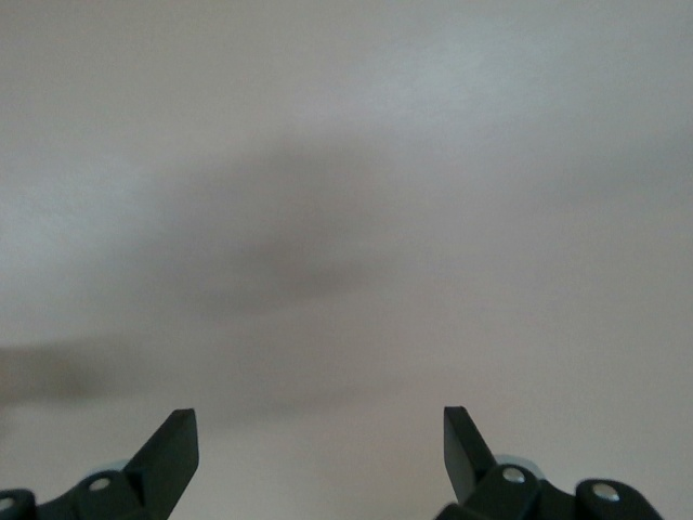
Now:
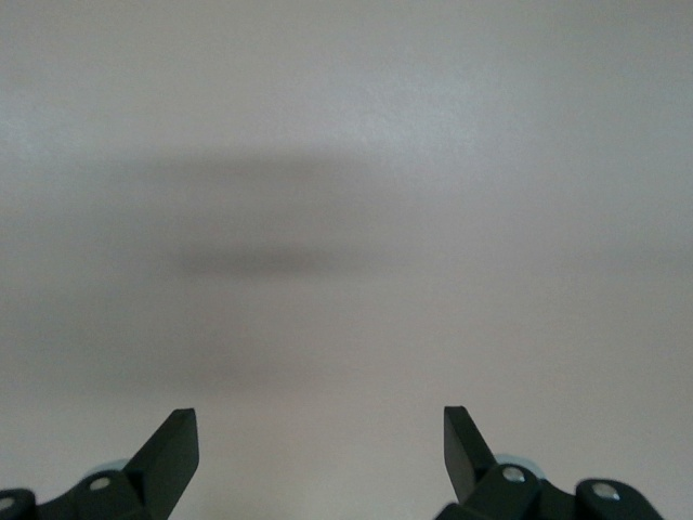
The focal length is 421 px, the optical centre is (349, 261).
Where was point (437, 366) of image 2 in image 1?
[679, 361]
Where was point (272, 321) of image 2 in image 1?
[468, 352]
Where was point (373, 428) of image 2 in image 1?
[606, 447]
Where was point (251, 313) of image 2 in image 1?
[442, 349]
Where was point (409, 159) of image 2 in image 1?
[607, 121]
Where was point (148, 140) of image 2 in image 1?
[291, 185]
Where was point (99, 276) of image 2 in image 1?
[266, 348]
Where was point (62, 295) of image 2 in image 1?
[232, 376]
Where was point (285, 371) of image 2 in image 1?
[492, 404]
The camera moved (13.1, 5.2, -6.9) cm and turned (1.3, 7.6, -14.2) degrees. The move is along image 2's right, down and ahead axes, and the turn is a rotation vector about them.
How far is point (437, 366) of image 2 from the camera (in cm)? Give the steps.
Match in image 1: (679, 361)
Lens distortion: small
Corrected for the turn = (679, 361) rotated by (-1.3, -7.6, 14.2) degrees = (567, 428)
Disparity in x = 567 - 437 = 130 px
Pixels from centre = 567 - 349 = 218 px
Depth = (focal length * move right - pixels from centre * move ahead) / disparity = (421 * 13.1 - 218 * (-6.9)) / 130 = (5515.1 - (-1504.2)) / 130 = 7019.3 / 130 = 54.0 cm
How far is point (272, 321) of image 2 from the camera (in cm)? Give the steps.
Match in image 1: (468, 352)
Lens distortion: small
Corrected for the turn = (468, 352) rotated by (-1.3, -7.6, 14.2) degrees = (384, 379)
Disparity in x = 384 - 272 = 112 px
Pixels from centre = 384 - 349 = 35 px
Depth = (focal length * move right - pixels from centre * move ahead) / disparity = (421 * 13.1 - 35 * (-6.9)) / 112 = (5515.1 - (-241.5)) / 112 = 5756.6 / 112 = 51.4 cm
